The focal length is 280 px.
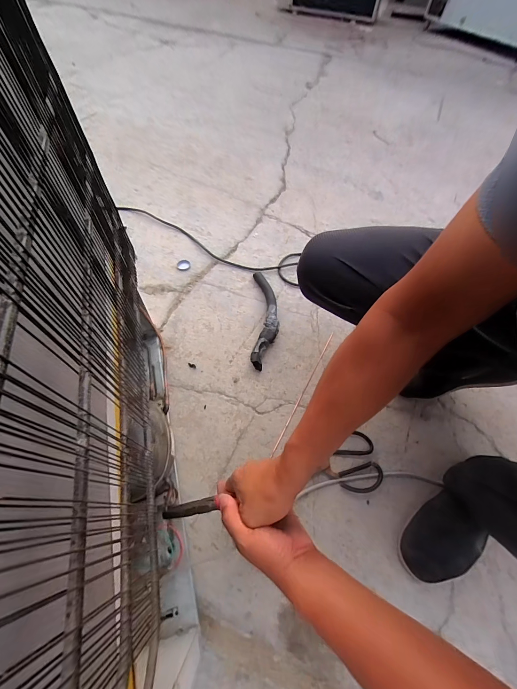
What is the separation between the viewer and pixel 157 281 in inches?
31.17

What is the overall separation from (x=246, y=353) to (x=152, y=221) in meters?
0.595

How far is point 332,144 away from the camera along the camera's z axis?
1.219m

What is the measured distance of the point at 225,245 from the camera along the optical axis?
877mm

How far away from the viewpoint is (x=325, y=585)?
0.996 feet

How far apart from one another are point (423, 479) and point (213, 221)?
3.024 feet

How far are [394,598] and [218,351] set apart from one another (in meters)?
0.567

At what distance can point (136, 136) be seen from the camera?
1224 millimetres

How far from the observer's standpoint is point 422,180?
1147mm

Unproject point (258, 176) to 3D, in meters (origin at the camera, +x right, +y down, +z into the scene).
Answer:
(-0.001, -0.659, 1.087)

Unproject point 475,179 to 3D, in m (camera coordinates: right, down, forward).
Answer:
(0.936, -0.713, 1.192)

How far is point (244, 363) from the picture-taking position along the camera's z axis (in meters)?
0.672

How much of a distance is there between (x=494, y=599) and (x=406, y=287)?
0.587 metres

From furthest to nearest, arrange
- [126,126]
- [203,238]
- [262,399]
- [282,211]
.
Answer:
[126,126], [282,211], [203,238], [262,399]

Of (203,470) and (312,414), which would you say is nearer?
(312,414)

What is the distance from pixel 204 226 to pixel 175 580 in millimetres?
910

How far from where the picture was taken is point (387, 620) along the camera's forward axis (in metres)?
0.271

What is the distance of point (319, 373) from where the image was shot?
2.210 feet

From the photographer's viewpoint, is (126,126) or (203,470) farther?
(126,126)

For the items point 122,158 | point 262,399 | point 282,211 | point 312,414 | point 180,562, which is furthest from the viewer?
point 122,158

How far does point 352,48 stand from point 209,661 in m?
2.825

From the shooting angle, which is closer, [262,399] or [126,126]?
[262,399]

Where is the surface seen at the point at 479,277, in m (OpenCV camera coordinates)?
(0.186, -0.057, 0.233)
